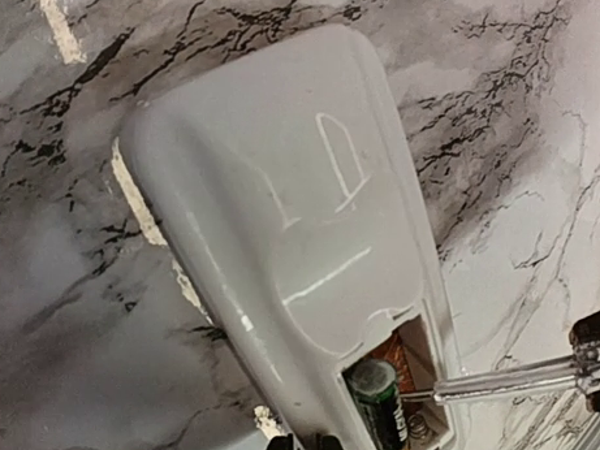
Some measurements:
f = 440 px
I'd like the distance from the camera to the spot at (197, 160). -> Depth: 0.063 metres.
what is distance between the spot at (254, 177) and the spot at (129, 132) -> It comes to 0.021 metres.
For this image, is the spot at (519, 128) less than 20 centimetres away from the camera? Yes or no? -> Yes.
